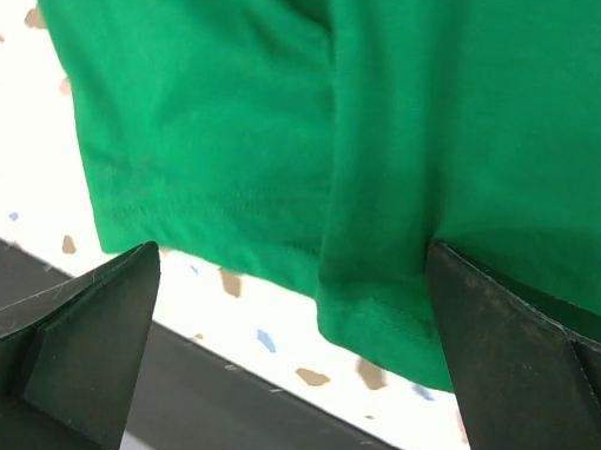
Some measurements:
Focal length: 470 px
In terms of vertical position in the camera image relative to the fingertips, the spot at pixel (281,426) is further down.
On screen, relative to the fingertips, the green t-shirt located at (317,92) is higher.
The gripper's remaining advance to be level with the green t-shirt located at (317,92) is 3.4 centimetres.
